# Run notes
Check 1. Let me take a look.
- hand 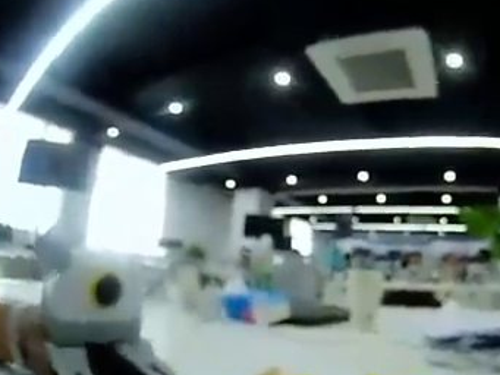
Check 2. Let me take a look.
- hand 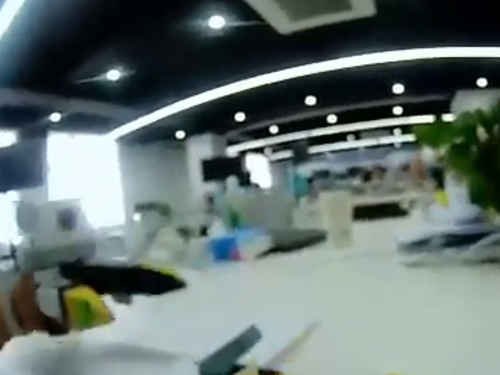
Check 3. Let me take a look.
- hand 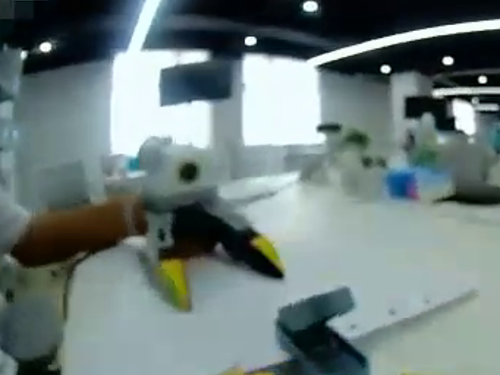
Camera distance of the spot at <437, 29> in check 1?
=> That's 2.07 m.
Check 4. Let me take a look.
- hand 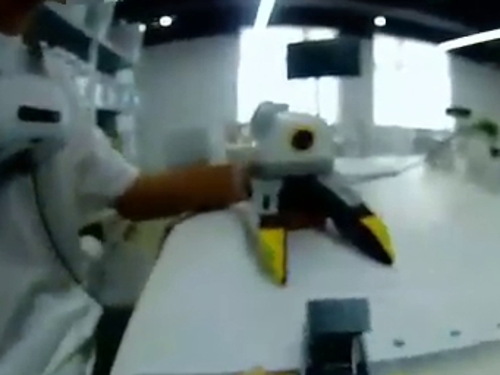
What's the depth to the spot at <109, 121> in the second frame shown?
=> I'd say 5.35 m.
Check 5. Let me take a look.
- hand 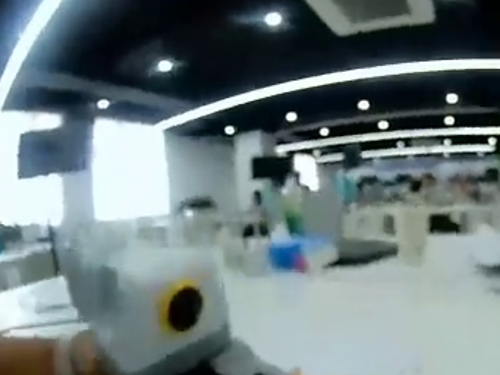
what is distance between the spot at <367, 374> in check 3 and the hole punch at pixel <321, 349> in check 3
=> Somewhere around 0.03 m.
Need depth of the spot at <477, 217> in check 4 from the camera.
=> It's about 0.33 m away.
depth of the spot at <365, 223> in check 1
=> Around 5.07 m.
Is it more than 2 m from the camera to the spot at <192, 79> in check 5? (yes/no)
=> yes
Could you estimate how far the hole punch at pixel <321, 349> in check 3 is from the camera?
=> I'd say 0.14 m.
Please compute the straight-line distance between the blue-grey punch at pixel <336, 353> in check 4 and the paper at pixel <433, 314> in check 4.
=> Straight line: 0.09 m.
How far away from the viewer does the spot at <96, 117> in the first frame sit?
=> It's 4.27 m away.
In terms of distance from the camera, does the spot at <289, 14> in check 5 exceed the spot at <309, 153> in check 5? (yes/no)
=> no
